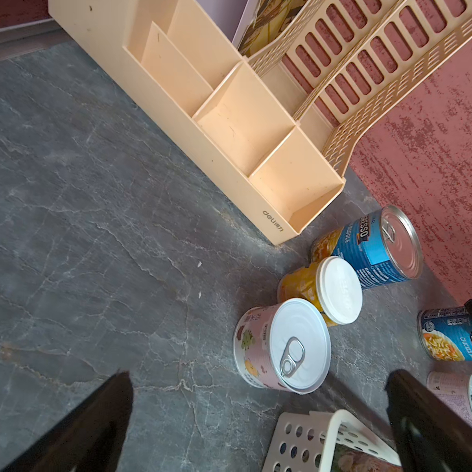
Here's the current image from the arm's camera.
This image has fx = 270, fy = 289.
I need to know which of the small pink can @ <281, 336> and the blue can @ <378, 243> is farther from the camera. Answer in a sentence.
For the small pink can @ <281, 336> versus the blue can @ <378, 243>, the deeper object is the blue can.
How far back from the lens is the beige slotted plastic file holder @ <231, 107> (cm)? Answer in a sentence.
In camera coordinates, the beige slotted plastic file holder @ <231, 107> has a depth of 30.4 centimeters.
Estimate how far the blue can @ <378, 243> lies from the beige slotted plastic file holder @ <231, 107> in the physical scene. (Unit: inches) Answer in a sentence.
distance from the beige slotted plastic file holder @ <231, 107> to the blue can @ <378, 243> is roughly 8.6 inches
